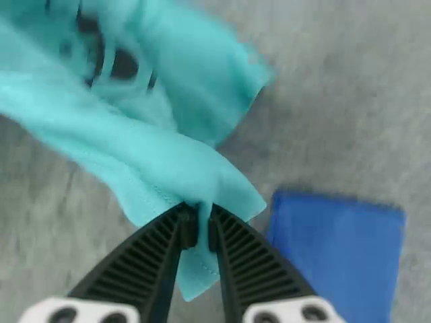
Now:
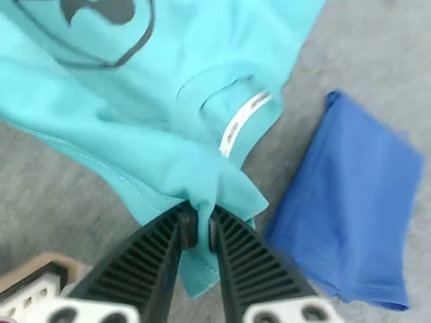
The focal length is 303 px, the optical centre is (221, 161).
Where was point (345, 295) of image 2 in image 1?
out of view
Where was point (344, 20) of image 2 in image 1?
[276, 116]
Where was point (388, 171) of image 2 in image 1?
[353, 258]
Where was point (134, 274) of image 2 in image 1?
on the gripper
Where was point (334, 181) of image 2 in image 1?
hidden
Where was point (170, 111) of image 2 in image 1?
hidden
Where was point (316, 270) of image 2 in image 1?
out of view
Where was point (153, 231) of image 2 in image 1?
on the gripper
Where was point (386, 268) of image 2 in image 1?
out of view
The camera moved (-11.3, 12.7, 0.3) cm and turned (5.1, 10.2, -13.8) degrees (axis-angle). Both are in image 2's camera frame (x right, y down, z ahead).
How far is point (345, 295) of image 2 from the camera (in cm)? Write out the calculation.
In image 1: out of view, so can't triangulate
Depth: about 26.3 cm
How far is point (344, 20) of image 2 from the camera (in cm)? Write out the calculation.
In image 1: (276, 116)
Lens distortion: small
With the camera's turn undone = (276, 116) rotated by (-5.1, -10.2, 13.8) degrees = (227, 151)
Disparity in y = 151 - 20 = 131 px
Pixels from centre = 151 - 161 = -10 px
Depth = (focal length * move down - pixels from centre * move ahead) / disparity = (303 * 12.7 - (-10) * 0.3) / 131 = (3848.1 - (-3)) / 131 = 3851.1 / 131 = 29.4 cm
